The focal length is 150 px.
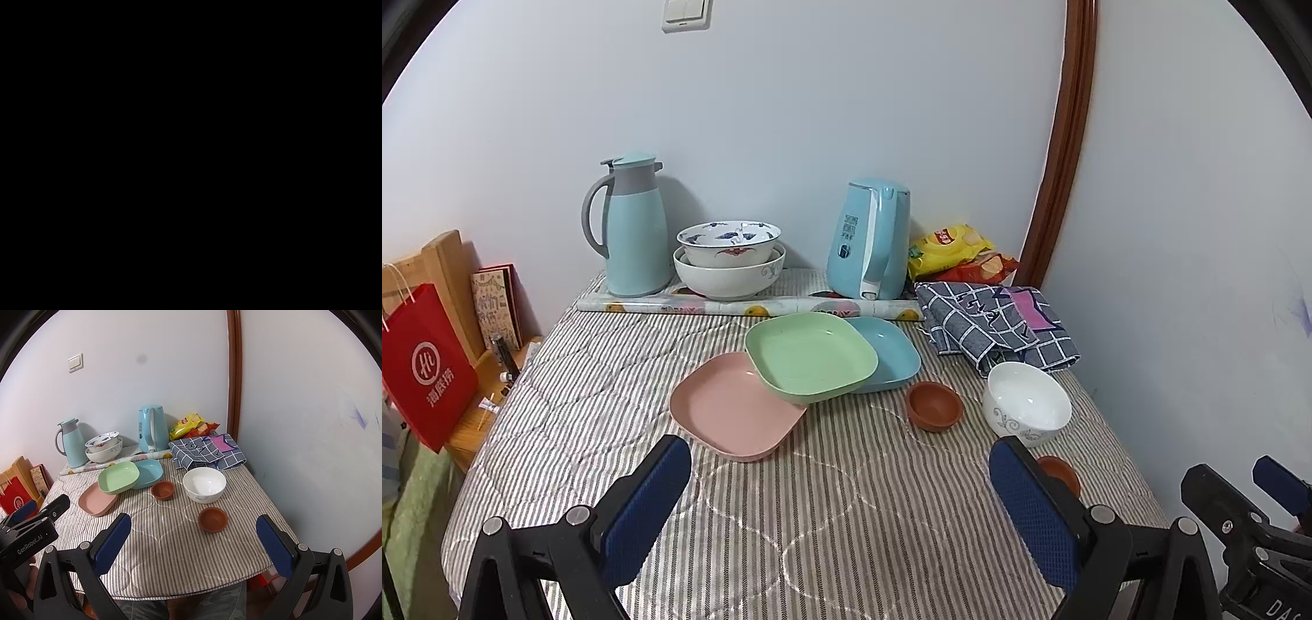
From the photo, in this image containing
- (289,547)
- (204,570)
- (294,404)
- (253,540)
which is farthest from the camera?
(294,404)

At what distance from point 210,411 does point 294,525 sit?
2.262 ft

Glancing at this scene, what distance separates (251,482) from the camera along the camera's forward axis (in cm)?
49.4

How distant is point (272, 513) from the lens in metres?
0.38

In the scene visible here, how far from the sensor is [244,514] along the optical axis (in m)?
0.39

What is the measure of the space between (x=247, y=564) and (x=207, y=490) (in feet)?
0.81

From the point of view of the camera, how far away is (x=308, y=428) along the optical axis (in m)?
0.33

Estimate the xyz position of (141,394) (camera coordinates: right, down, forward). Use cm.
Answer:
(-25.8, -38.0, 61.5)

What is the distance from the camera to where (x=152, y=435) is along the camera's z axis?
58.3cm

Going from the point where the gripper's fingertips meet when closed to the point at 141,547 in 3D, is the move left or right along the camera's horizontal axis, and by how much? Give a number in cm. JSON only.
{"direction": "left", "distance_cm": 12.7}

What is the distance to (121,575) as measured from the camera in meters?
0.24

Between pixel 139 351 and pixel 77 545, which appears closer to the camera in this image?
pixel 77 545

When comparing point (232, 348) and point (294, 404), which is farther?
point (232, 348)

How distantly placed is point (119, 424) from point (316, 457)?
2.795 ft

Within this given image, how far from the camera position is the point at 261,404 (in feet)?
1.77

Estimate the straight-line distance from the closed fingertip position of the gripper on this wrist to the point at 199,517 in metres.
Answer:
0.23

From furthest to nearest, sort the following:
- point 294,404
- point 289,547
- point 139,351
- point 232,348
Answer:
point 232,348, point 139,351, point 294,404, point 289,547

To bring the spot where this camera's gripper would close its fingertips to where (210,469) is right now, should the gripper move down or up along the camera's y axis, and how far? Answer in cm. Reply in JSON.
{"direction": "up", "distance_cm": 4.6}

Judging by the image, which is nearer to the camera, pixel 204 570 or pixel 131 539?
pixel 204 570

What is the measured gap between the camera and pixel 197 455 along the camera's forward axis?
1.823 feet

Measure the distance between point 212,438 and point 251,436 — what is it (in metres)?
0.22

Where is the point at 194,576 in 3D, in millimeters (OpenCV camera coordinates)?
(0, 221, 258)

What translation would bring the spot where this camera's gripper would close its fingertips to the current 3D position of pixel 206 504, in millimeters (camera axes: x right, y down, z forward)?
(35, 57, 290)

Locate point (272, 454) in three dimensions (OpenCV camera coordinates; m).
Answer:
(0.325, -0.074, 0.546)

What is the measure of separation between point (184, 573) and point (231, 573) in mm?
103

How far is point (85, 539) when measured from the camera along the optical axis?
301 mm

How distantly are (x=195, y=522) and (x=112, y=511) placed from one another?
0.26 metres
